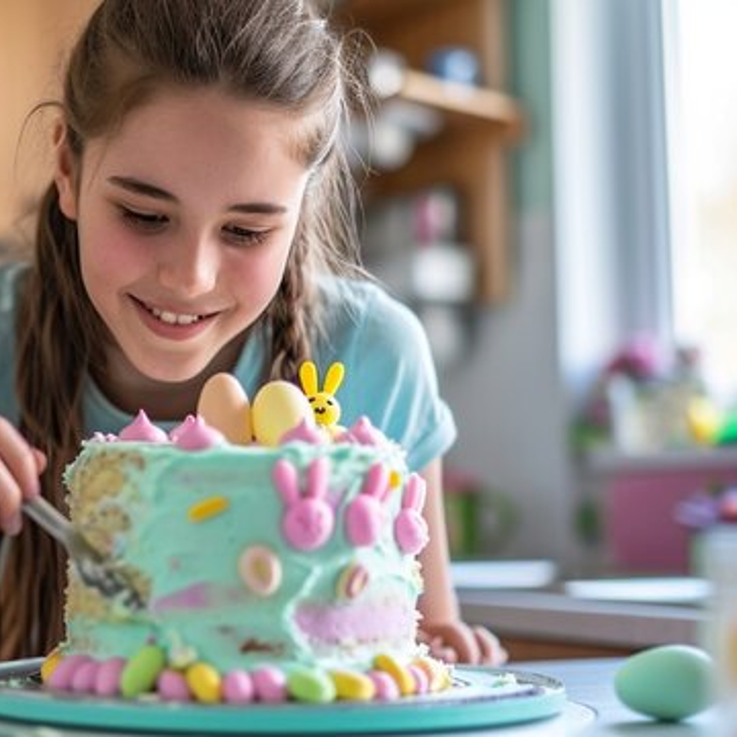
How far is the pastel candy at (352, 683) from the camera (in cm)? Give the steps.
Endpoints: (332, 683), (374, 683)
True size ≈ 2.2 cm
Size in the image = 374 - 332 = 42 px
Focal length ≈ 1470 px
Depth = focal length * true size / size in the image = 1470 * 2.2 / 42 = 77.0 cm
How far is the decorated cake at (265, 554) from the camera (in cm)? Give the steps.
Endpoints: (29, 515), (424, 518)
True size ≈ 21.5 cm
Size in the image = sqrt((424 - 29)^2 + (518 - 515)^2) = 395 px
Depth = focal length * true size / size in the image = 1470 * 21.5 / 395 = 80.0 cm
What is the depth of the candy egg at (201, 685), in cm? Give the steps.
Endpoints: (203, 662), (203, 703)
True size ≈ 2.1 cm
Size in the image = 703 - 662 = 41 px
Depth = focal length * true size / size in the image = 1470 * 2.1 / 41 = 75.3 cm
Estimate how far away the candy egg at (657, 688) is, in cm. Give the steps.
Endpoints: (613, 682), (713, 682)
True size ≈ 5.7 cm
Size in the image = 713 - 613 = 100 px
Depth = focal length * true size / size in the image = 1470 * 5.7 / 100 = 83.8 cm
